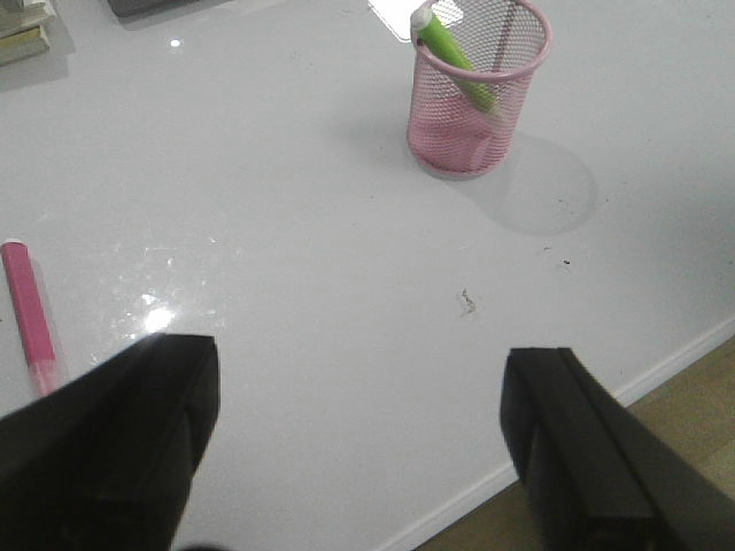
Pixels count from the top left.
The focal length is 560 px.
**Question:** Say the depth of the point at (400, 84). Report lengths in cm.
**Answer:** 47.5

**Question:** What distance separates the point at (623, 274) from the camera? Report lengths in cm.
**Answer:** 38.0

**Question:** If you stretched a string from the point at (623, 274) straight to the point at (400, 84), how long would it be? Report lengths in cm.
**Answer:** 23.3

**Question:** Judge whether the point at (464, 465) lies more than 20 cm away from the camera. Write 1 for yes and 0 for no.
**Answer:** 1

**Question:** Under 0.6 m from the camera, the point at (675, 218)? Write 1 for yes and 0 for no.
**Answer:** 1

